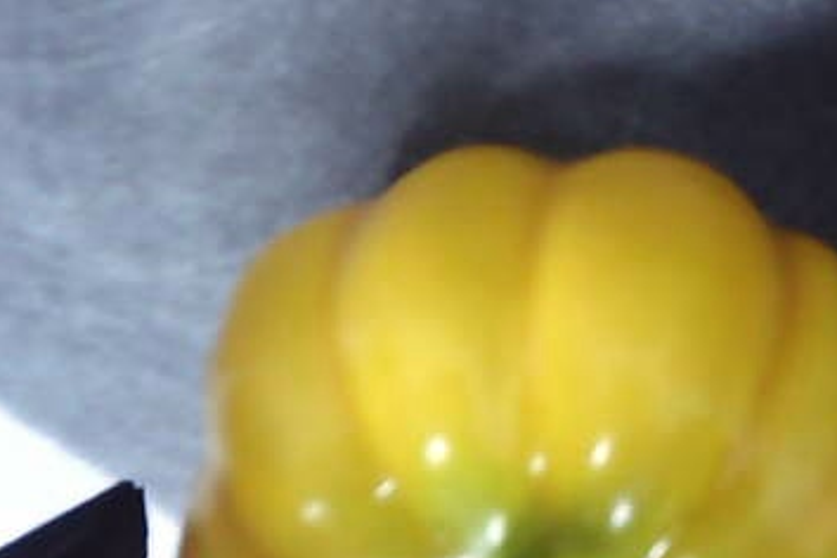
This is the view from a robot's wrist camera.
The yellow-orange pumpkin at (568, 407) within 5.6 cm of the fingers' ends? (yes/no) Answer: yes
